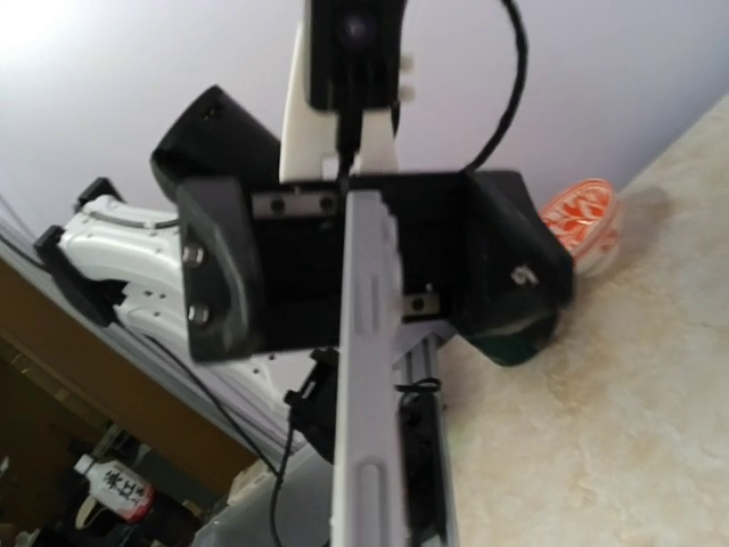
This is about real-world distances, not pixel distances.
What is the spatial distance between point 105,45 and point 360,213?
0.631 meters

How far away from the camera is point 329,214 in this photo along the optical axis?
0.233 m

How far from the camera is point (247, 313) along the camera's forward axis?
0.146 meters

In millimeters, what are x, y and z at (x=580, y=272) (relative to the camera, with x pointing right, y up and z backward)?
(211, 1, -533)

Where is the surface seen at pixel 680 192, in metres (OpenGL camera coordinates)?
(0.314, 0.080, -0.522)

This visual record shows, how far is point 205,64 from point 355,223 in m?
0.583

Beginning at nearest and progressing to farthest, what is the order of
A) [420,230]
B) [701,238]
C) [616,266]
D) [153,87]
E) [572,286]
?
1. [572,286]
2. [420,230]
3. [701,238]
4. [616,266]
5. [153,87]

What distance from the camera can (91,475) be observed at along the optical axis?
0.875 metres

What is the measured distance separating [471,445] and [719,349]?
0.245 m

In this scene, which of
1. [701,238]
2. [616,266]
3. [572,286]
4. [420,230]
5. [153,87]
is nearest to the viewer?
[572,286]

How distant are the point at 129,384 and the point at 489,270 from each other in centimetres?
170.5

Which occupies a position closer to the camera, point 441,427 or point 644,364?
point 644,364

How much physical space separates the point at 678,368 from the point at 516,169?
1.119 feet

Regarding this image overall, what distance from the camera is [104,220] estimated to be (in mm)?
460

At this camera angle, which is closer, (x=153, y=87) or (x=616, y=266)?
(x=616, y=266)

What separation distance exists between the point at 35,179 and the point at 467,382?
595 mm

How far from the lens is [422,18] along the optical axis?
0.595 metres

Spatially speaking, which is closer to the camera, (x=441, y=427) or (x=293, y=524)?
(x=441, y=427)

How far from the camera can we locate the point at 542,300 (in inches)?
7.13

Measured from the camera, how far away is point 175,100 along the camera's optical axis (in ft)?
2.126

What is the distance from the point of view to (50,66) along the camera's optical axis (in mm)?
632

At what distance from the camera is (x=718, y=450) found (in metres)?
0.316

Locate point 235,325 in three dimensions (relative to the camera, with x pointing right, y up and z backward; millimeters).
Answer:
(-34, -14, -158)
